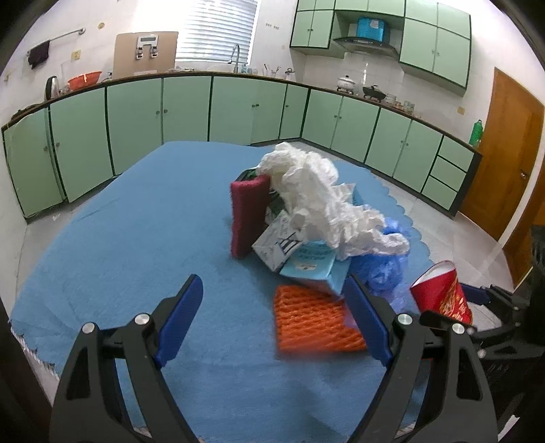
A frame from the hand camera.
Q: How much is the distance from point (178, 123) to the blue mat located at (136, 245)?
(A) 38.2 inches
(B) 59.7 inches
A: B
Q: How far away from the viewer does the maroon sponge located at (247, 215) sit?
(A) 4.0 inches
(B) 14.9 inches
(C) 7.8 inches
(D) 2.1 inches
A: C
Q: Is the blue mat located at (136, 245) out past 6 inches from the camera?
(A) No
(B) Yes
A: B
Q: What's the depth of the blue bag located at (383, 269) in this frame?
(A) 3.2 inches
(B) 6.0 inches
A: B
